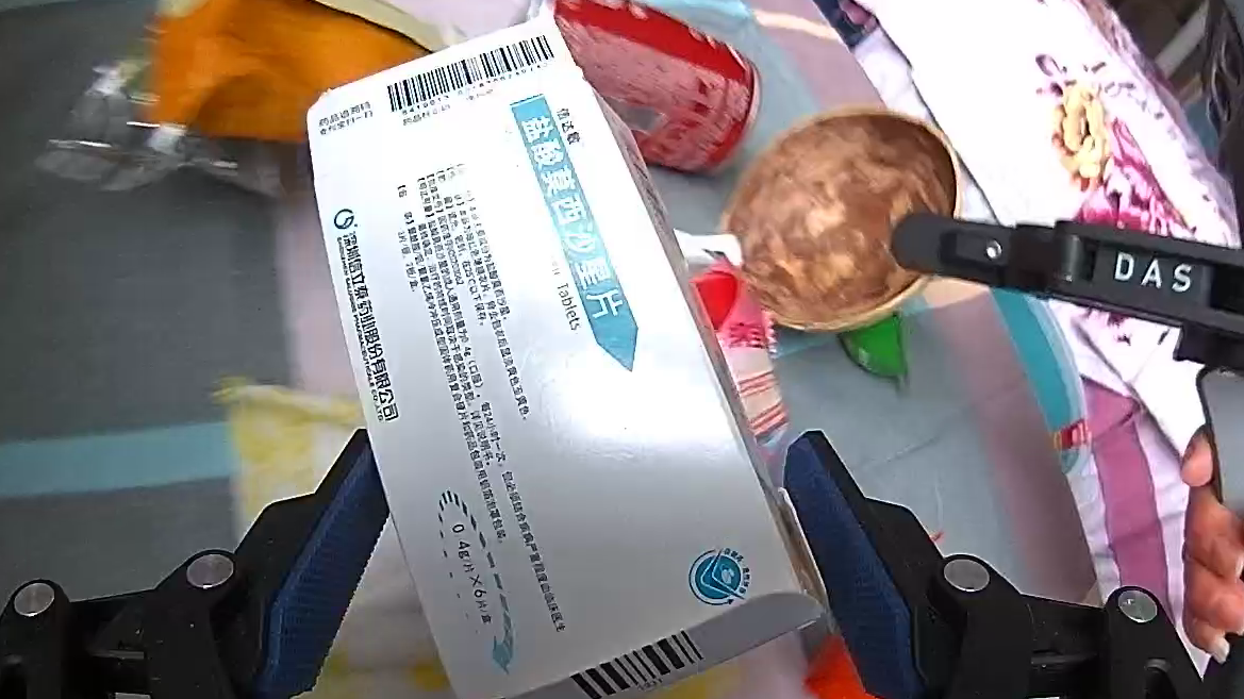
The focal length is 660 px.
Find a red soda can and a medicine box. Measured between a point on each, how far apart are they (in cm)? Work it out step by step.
Red soda can: pixel (658, 86), depth ≈ 23.0 cm
Medicine box: pixel (541, 352), depth ≈ 9.8 cm
Gap in the image plane ≈ 8.8 cm
Depth gap = 23.0 − 9.8 = 13.2 cm
Straight-line distance = √(gap in the image plane² + depth gap²) = √(8.8² + 13.2²) = 15.9 cm
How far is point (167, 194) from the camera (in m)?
0.179
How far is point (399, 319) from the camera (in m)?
0.102
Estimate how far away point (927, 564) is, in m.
0.075
